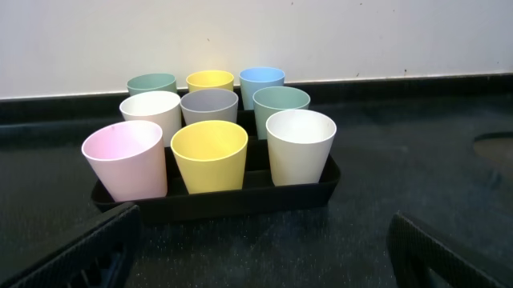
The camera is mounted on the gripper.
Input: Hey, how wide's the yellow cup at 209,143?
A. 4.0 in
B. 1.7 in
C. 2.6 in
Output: C
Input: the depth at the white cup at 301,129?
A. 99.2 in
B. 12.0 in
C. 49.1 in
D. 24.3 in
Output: B
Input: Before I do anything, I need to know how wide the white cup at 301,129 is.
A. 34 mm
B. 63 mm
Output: B
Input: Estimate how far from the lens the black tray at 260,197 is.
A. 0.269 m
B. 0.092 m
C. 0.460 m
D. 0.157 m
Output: A
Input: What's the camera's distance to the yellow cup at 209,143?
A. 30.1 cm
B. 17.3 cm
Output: A
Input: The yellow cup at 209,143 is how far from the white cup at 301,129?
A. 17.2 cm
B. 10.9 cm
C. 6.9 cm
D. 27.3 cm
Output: B
